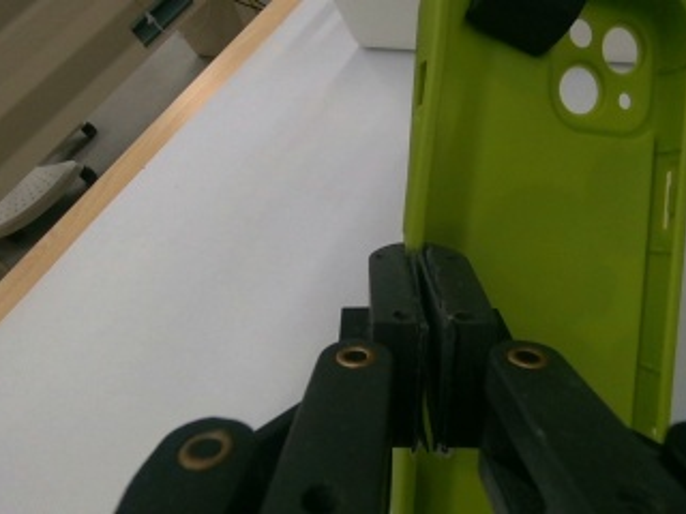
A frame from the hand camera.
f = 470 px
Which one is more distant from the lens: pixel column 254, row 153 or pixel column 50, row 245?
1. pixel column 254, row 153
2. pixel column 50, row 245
2.
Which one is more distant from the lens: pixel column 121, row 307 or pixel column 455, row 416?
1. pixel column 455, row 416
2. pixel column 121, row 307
2.
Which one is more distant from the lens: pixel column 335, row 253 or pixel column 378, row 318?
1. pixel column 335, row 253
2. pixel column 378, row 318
1.
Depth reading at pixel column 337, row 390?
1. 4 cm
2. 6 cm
2.
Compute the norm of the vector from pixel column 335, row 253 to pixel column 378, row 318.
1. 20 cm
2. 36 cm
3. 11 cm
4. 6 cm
1.
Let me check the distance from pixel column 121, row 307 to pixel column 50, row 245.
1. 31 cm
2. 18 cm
2.
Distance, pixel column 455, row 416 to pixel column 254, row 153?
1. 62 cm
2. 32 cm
2.
